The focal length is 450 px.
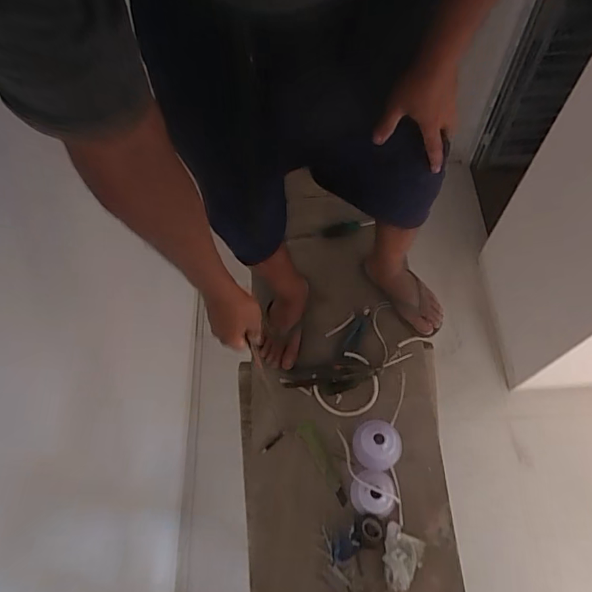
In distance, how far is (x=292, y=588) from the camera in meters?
0.868

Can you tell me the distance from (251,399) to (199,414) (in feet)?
4.364

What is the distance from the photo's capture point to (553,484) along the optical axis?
6.860ft

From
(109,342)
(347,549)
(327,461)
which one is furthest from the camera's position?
(109,342)

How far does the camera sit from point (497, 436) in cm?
215.8

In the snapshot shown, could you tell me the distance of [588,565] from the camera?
75.22 inches

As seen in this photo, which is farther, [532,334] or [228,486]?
[228,486]

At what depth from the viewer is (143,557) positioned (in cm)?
161.9

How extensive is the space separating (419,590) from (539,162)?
1.544 meters

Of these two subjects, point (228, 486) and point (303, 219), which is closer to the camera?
point (303, 219)

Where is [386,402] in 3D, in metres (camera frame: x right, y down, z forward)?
(0.198, 0.233, 0.997)

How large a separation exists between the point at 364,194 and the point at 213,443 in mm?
1774

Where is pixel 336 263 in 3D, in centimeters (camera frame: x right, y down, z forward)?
(10.7, -8.5, 120.8)

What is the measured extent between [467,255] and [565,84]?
0.960m

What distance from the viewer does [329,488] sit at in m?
0.933

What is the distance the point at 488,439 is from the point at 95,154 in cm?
225.4

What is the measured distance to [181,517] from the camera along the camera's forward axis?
1.984m

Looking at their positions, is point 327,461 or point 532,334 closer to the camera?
point 327,461

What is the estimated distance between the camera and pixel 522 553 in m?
1.960

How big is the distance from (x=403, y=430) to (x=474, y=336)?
1.601m

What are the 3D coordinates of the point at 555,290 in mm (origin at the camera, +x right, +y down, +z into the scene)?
(985, -19, 1728)

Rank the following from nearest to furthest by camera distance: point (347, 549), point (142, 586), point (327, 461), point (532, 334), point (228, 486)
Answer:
point (347, 549) < point (327, 461) < point (142, 586) < point (532, 334) < point (228, 486)

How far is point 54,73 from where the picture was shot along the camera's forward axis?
27.3 centimetres
